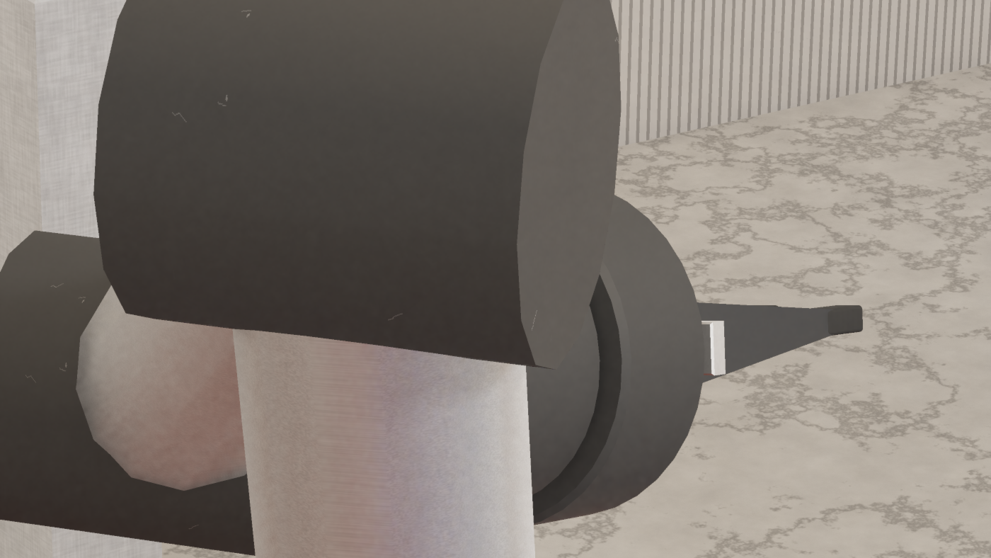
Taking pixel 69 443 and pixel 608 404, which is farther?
pixel 608 404

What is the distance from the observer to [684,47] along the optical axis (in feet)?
15.92

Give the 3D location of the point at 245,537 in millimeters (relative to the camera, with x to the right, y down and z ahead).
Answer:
(-52, 54, 790)

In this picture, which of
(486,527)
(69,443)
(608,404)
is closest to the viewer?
(486,527)

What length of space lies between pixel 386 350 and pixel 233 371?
0.08 meters

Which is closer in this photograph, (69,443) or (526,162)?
(526,162)

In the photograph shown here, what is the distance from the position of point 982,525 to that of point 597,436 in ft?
9.74

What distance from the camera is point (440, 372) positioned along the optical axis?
61.1cm

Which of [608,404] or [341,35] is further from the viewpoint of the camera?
[608,404]

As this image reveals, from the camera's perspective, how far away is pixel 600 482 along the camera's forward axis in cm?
89.4

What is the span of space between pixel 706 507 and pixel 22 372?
3.08 meters

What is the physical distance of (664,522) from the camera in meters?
3.81

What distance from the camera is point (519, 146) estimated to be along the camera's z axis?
57.5cm

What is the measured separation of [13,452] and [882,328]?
3.54m

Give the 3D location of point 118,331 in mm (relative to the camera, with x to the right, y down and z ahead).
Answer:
(-72, 10, 723)

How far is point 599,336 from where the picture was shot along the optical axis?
2.904 ft

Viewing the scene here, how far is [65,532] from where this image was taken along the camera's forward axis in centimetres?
300.6

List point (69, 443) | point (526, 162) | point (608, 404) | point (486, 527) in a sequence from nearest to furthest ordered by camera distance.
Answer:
1. point (526, 162)
2. point (486, 527)
3. point (69, 443)
4. point (608, 404)

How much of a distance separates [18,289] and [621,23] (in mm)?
4006

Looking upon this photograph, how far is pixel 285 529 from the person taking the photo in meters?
0.64

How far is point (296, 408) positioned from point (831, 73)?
443.0 cm

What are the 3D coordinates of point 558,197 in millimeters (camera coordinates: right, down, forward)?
(10, -13, 599)

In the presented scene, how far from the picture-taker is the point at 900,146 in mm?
4855
